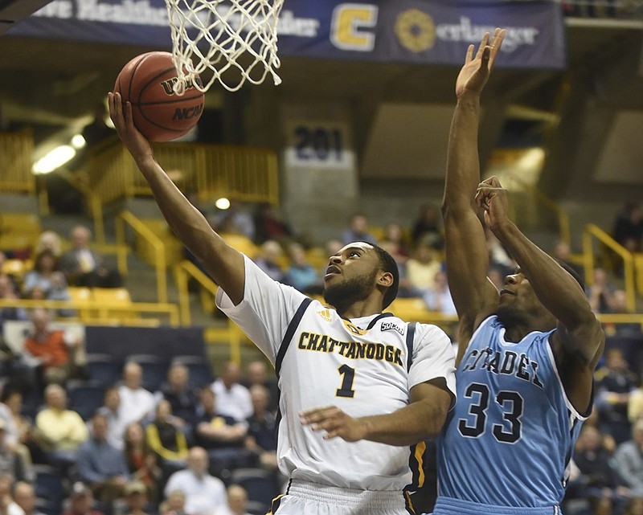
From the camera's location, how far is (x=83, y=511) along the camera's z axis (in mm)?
9898

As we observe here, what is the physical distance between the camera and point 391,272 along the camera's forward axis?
16.4ft

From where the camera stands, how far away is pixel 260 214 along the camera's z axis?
56.2 ft

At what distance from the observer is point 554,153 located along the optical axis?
20.9 meters

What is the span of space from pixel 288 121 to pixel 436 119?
7.94 feet

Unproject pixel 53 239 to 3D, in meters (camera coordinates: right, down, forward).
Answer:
(-3.04, -0.21, 14.10)

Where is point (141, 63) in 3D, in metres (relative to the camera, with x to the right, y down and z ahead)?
(-0.70, -0.76, 4.84)

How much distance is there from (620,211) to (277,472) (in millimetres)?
11255

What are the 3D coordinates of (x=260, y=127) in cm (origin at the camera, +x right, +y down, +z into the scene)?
(-95, -203, 1936)

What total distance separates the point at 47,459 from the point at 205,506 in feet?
4.69

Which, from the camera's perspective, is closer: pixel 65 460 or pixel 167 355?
pixel 65 460

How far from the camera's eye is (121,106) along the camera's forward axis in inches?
182

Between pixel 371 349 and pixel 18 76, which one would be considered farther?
pixel 18 76

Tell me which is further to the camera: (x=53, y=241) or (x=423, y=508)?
(x=53, y=241)

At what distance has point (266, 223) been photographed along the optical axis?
1700 cm

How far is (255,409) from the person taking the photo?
12203 mm

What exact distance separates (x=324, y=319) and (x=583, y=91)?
16.1 metres

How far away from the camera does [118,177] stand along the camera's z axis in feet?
59.6

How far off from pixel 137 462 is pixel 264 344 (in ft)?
21.2

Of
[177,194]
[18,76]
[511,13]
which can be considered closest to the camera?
[177,194]

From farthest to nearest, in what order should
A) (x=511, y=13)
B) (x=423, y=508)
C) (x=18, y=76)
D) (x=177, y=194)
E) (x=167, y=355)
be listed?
(x=18, y=76), (x=511, y=13), (x=167, y=355), (x=423, y=508), (x=177, y=194)

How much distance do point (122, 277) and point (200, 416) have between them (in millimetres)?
4791

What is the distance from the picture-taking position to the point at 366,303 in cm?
494
